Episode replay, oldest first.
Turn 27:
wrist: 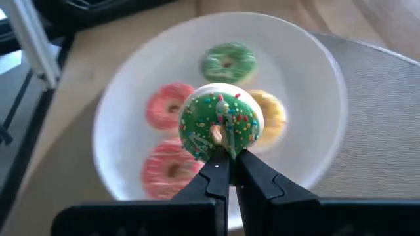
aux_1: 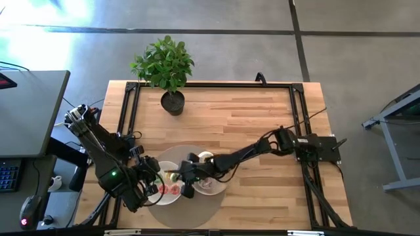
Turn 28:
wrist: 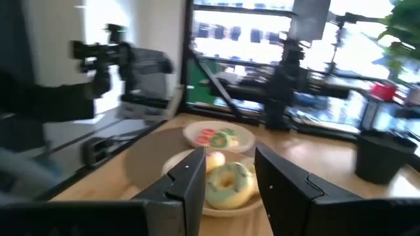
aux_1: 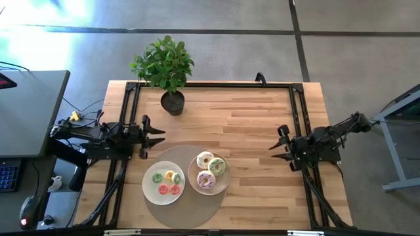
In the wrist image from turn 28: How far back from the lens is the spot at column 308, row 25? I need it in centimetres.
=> Roughly 102.3 cm.
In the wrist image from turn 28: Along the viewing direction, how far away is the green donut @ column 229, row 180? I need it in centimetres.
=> Roughly 35.9 cm.
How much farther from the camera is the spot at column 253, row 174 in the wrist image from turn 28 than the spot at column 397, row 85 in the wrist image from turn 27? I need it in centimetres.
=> 23.0 cm.
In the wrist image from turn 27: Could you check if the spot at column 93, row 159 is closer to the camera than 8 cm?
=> No.
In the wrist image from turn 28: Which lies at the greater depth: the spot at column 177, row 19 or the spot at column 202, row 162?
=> The spot at column 177, row 19.
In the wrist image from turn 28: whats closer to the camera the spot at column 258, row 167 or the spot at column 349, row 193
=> The spot at column 349, row 193.
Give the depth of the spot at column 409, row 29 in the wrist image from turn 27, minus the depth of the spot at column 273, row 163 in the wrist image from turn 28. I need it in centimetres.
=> 9.8 cm.
